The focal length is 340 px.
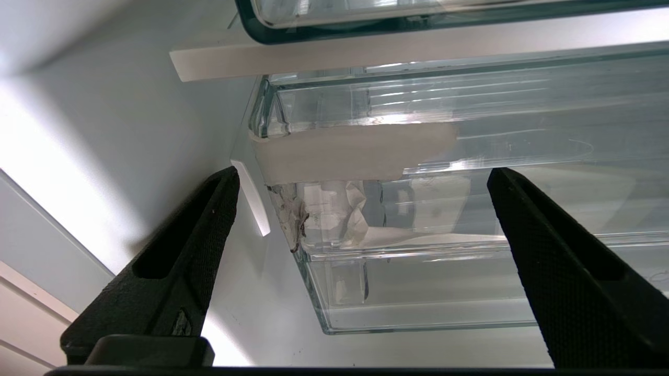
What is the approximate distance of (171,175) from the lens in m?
0.100

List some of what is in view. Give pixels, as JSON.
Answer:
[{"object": "crumpled whitish scrap", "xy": [356, 227]}]

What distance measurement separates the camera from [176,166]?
0.333ft

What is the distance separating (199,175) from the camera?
112mm
